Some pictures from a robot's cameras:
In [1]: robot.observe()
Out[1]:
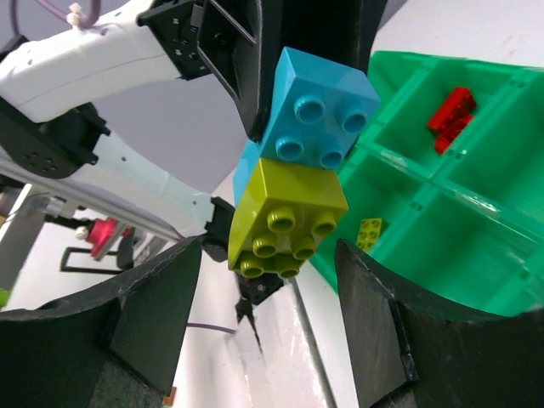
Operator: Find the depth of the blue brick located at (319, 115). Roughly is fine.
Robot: 10cm, roughly.
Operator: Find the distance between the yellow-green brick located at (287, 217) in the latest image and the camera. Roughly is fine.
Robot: That's 11cm.
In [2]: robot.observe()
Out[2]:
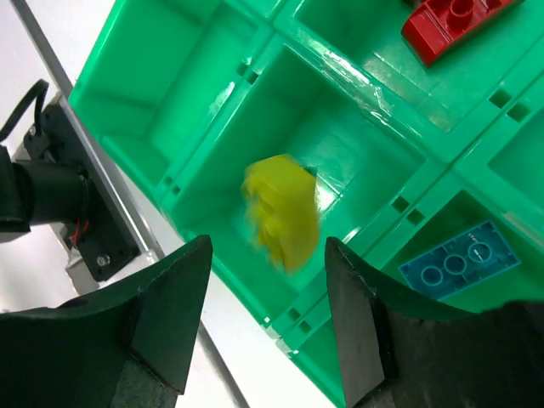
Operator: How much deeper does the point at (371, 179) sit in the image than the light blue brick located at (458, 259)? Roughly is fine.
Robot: About 3cm.
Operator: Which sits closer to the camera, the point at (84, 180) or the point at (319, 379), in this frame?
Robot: I'd say the point at (319, 379).
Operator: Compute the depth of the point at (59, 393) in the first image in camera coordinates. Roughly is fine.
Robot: The depth is 6cm.
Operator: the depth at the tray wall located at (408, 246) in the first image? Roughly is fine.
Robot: Estimated at 35cm.
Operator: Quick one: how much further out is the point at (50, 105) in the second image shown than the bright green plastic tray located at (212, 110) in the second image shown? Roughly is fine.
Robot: The point at (50, 105) in the second image shown sits 16cm further back.
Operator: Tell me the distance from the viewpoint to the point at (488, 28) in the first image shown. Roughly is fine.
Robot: The point at (488, 28) in the first image shown sits about 48cm away.
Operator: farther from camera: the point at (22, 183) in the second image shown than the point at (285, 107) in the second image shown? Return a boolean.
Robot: true
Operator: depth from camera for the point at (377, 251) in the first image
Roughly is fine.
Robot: That's 36cm.
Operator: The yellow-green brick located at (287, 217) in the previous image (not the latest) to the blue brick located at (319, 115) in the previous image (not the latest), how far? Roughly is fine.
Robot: Around 3cm, point to point.
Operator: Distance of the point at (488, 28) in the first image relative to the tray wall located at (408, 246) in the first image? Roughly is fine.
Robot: About 37cm, straight-line.
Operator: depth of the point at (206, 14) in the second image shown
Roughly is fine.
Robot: Depth: 28cm.
